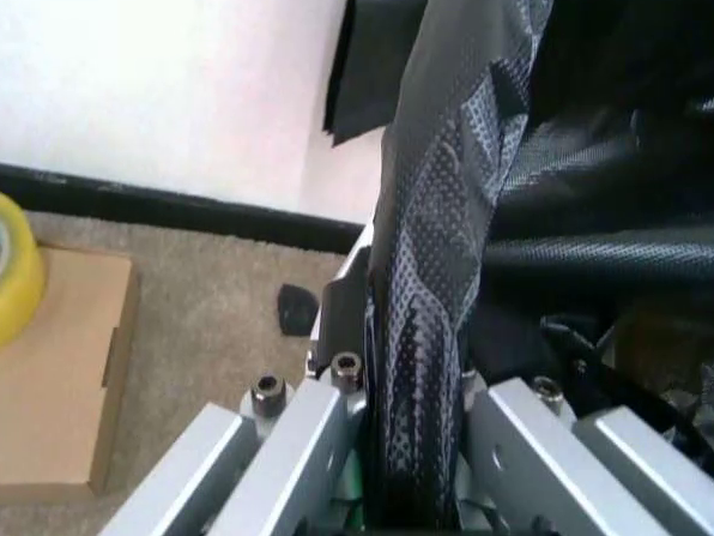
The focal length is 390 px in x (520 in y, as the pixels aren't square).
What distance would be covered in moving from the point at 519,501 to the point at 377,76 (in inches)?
12.87

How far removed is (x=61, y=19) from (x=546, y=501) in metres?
0.448

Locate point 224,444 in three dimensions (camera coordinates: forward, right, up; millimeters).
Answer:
(73, -25, -25)

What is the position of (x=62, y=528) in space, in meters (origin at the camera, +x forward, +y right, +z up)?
(0.346, -0.272, -0.180)

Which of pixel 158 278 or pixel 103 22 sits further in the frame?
pixel 158 278

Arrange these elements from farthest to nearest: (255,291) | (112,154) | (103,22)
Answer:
(255,291)
(112,154)
(103,22)

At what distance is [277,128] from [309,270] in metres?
0.177

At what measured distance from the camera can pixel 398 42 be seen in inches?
13.50

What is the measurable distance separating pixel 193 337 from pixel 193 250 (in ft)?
0.314

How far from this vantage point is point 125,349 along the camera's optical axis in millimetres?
414

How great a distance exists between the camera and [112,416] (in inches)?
15.11

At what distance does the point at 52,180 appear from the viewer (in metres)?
0.443

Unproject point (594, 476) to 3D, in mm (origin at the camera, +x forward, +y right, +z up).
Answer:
(65, 39, -26)

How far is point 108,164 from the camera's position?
447 mm

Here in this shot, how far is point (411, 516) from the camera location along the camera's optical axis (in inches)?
3.36

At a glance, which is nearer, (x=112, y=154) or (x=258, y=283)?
(x=112, y=154)

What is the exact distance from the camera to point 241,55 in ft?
1.258

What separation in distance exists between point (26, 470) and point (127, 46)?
0.973 ft

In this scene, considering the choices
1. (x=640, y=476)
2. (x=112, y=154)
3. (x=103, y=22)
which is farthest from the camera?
(x=112, y=154)

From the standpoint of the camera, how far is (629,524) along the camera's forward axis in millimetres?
58

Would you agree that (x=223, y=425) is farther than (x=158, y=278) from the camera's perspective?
No

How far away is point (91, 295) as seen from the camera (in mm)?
396

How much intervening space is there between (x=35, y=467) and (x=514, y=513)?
0.402m
